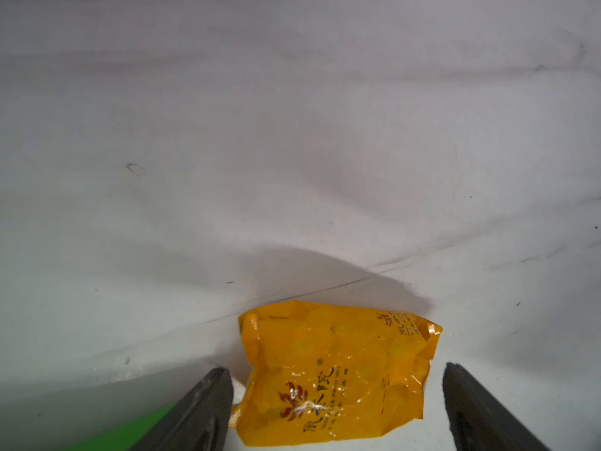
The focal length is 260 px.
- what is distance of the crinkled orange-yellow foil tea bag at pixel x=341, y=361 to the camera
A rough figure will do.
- About 0.11 m
